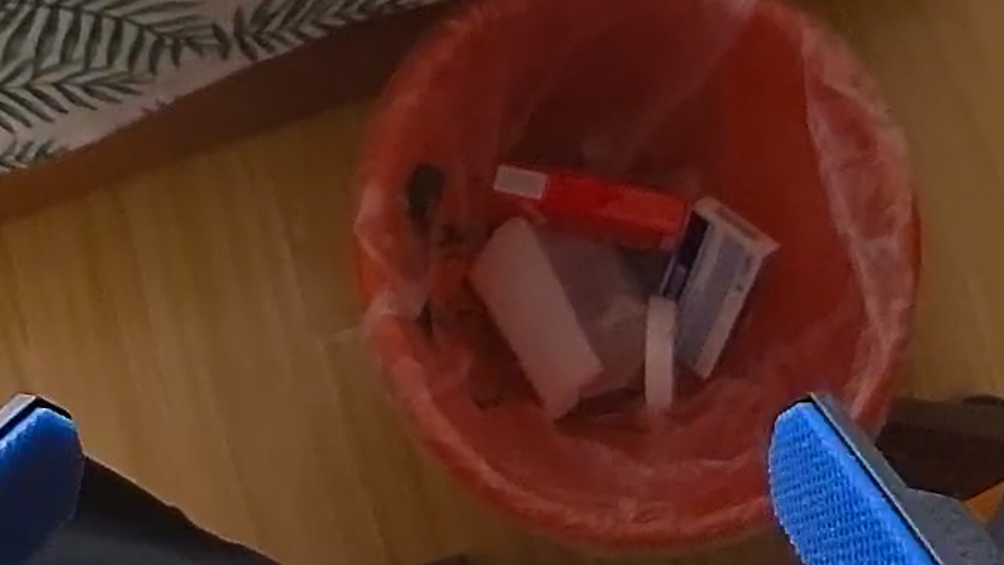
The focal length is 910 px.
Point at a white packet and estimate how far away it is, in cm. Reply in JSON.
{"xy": [537, 312], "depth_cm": 60.0}
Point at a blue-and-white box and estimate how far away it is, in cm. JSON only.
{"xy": [722, 284], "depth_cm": 60.8}
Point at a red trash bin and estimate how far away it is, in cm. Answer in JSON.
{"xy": [853, 232], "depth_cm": 43.1}
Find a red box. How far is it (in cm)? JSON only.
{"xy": [593, 204], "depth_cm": 60.7}
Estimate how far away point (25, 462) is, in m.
0.100
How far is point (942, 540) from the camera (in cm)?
7.3
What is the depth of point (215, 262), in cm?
76.7
